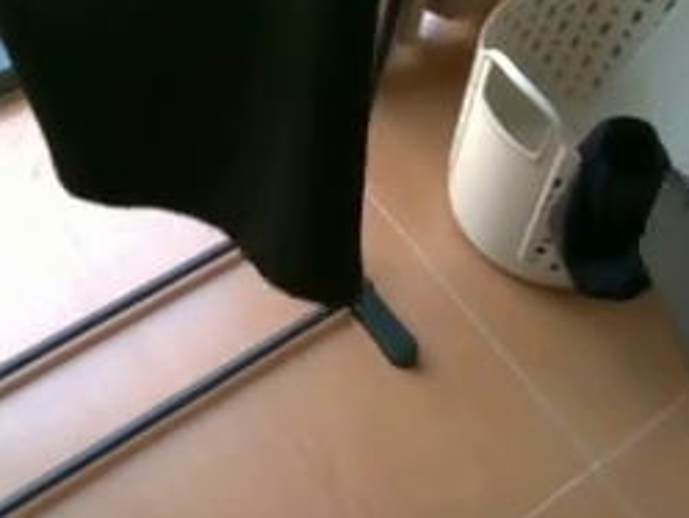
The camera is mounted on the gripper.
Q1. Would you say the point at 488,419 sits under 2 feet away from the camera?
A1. No.

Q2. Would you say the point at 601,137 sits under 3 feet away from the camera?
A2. No.

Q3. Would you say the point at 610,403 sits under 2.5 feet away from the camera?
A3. No.

